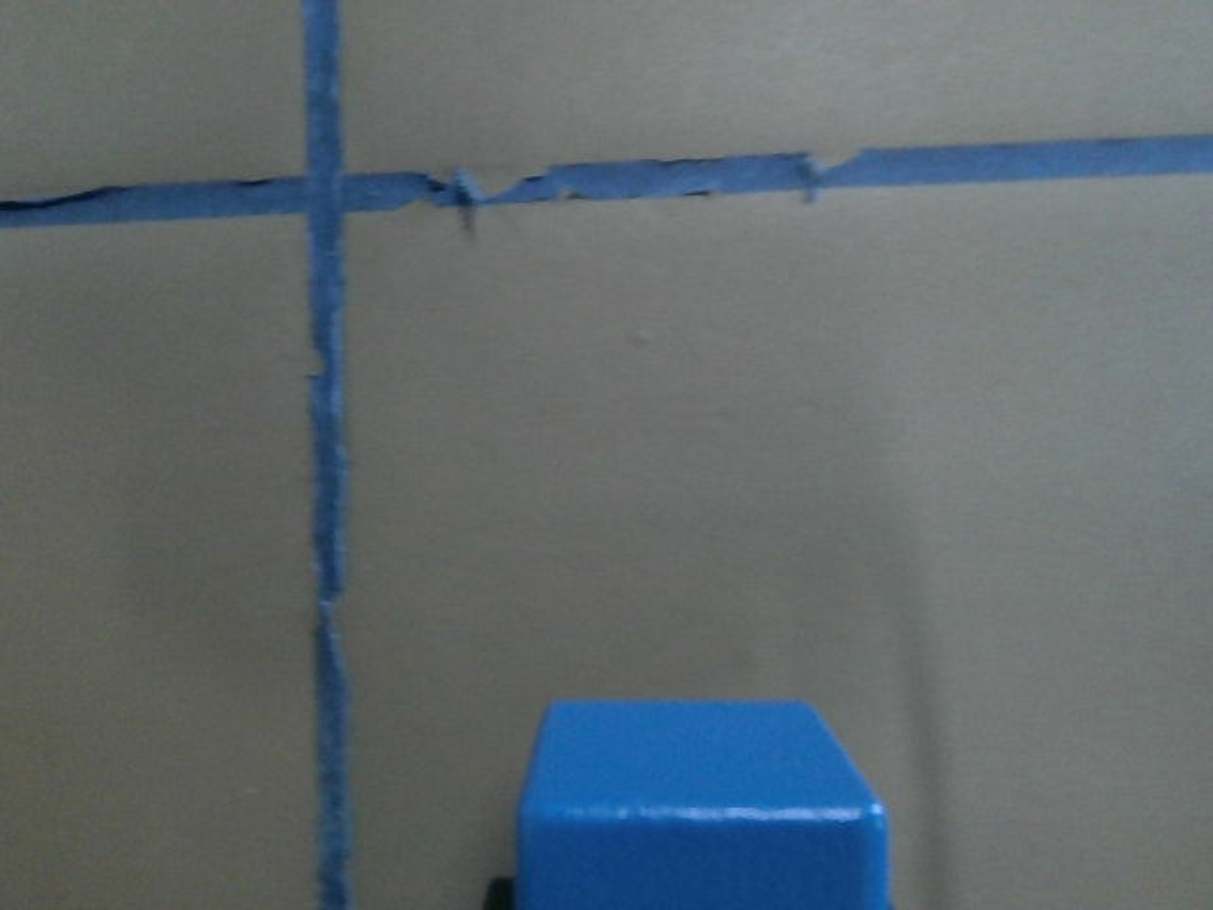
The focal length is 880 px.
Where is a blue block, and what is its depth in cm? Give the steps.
Position in the image: (798, 838)
Endpoints: (520, 805), (880, 805)
Size in pixels = 880 - 520 = 360 px
Actual size ~ 5.8 cm
Depth = focal length * actual size / size in pixels = 880 * 5.8 / 360 = 14.2 cm
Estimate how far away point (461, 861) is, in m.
0.21
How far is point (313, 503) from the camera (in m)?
0.22
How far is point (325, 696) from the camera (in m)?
0.22
